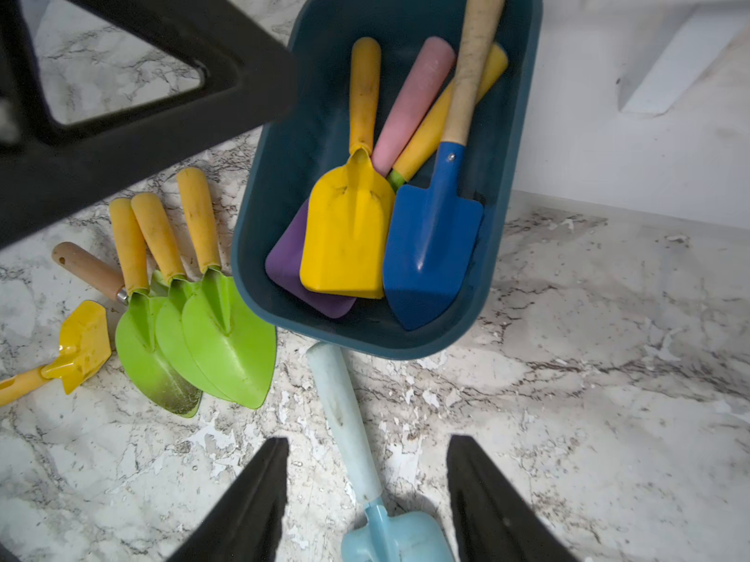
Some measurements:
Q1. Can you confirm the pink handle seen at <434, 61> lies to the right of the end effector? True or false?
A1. True

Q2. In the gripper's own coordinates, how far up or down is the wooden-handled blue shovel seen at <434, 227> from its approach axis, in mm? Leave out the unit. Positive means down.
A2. -21

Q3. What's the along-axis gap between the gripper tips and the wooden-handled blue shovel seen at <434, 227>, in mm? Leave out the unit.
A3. 147

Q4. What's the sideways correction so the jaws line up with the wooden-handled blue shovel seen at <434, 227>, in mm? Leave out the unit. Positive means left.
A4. -50

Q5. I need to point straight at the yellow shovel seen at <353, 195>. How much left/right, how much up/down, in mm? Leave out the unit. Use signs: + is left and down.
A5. (6, -37)

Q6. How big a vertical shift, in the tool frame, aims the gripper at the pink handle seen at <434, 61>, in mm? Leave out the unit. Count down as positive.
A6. -116

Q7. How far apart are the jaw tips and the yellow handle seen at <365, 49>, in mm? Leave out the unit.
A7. 271

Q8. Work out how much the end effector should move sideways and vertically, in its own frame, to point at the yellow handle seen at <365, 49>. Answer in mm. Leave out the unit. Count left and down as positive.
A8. (-2, -128)

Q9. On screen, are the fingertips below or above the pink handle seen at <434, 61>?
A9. Below

